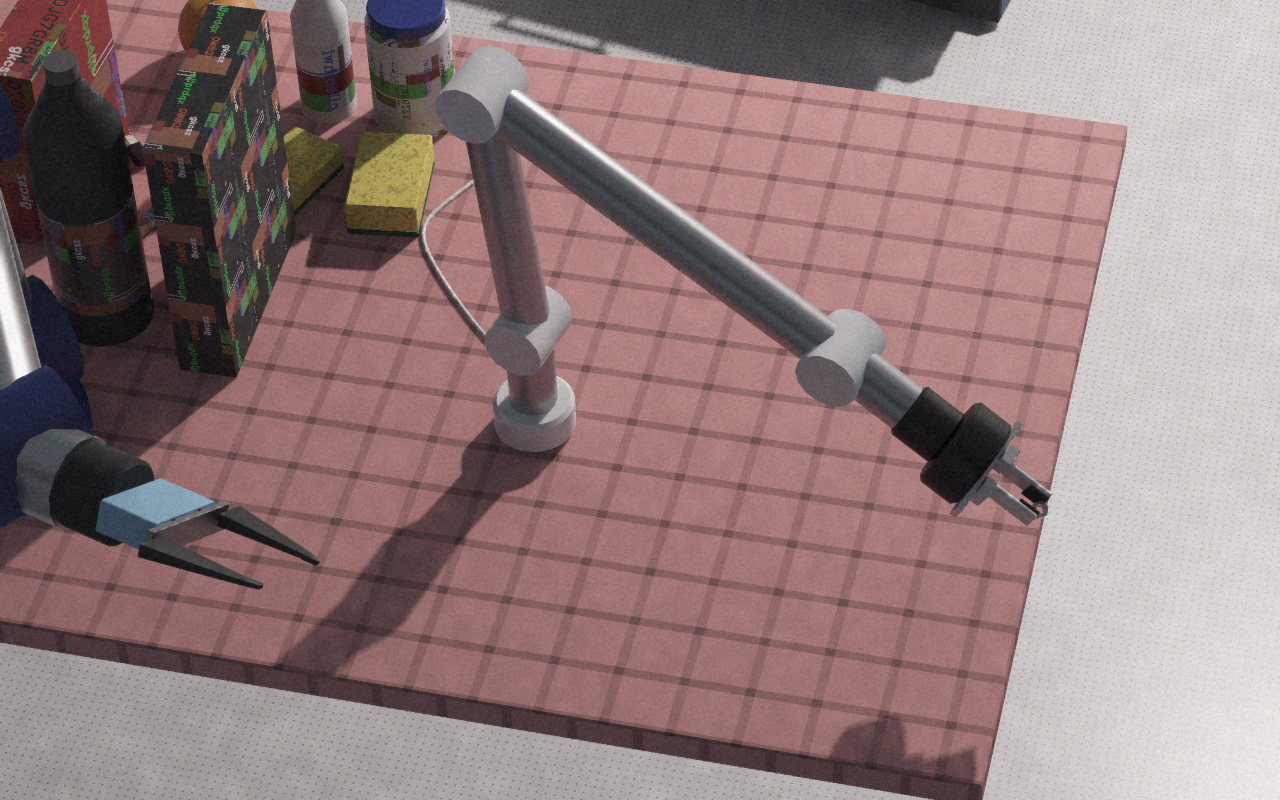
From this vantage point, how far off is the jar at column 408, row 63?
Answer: Around 3.60 meters.
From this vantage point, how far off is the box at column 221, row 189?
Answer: Around 3.33 meters.
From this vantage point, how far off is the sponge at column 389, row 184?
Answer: Around 3.58 meters.
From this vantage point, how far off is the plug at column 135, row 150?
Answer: Around 3.66 meters.
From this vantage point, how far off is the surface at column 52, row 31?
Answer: Around 3.48 meters.
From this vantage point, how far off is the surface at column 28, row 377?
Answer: Around 2.99 meters.
